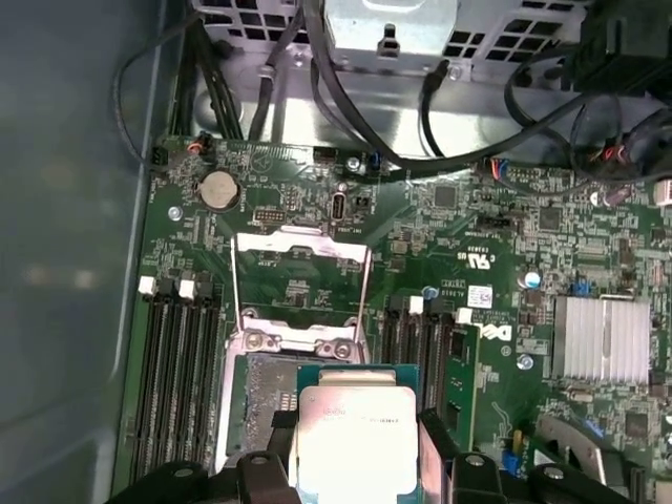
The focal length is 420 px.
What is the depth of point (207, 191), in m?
0.223
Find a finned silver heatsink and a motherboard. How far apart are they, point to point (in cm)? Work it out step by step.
Finned silver heatsink: at (601, 338), depth ≈ 21.0 cm
Motherboard: at (461, 225), depth ≈ 22.7 cm
Offset in the image plane ≈ 8.9 cm
Depth offset = 22.7 - 21.0 = 1.7 cm
Straight-line distance = sqrt(offset in the image plane^2 + depth offset^2) = sqrt(8.9^2 + 1.7^2) = 9.1 cm
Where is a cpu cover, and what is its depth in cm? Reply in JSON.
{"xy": [303, 246], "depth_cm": 22.3}
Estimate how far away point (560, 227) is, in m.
0.227
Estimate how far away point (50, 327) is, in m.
0.162
